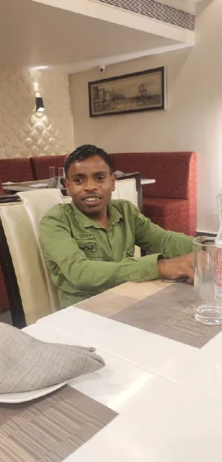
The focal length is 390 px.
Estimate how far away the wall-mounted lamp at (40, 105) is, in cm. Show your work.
Edges: (39, 96), (40, 112)
Real size ≈ 22.4 cm
Size in pixels = sqrt((40 - 39)^2 + (112 - 96)^2) = 16 px
Distance = focal length * real size / size in pixels = 390 * 22.4 / 16 = 546.0 cm
